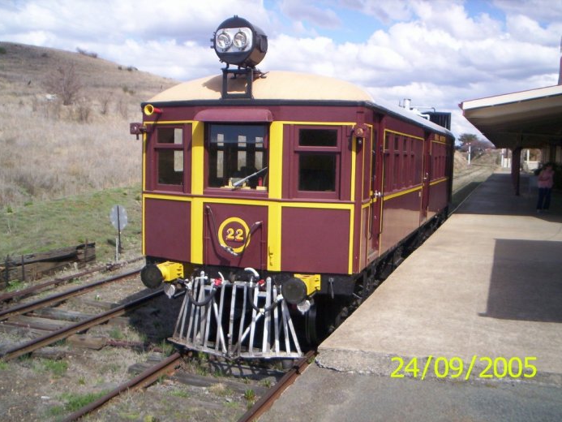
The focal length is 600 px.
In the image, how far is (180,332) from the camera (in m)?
6.81

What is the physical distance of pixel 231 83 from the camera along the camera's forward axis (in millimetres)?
6801

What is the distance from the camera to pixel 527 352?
565cm

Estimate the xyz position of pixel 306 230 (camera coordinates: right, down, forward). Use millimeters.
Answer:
(279, 214, 6406)

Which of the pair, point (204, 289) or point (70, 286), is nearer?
point (204, 289)

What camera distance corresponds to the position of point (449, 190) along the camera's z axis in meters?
18.2

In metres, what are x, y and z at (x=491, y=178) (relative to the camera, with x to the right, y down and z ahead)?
(14.85, -2.31, 41.90)

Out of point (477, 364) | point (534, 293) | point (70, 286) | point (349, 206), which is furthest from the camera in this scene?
point (70, 286)

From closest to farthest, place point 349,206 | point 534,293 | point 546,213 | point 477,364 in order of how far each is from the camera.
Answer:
point 477,364
point 349,206
point 534,293
point 546,213

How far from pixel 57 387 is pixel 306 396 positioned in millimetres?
2860

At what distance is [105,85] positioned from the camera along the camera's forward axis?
194ft

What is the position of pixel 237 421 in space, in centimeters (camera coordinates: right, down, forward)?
(-36, 172, 487)

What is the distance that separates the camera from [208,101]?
661 cm

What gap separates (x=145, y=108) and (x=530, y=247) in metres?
8.11

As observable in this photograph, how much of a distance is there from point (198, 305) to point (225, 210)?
3.54ft

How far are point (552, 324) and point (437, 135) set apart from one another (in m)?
7.88

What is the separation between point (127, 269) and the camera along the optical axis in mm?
12158

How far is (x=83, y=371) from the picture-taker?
6724 mm

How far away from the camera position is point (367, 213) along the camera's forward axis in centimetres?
693

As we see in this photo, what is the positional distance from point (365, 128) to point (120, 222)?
8.45 m

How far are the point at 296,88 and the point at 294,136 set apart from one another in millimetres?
557

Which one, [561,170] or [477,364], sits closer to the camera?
[477,364]

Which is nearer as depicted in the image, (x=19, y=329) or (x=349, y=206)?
(x=349, y=206)
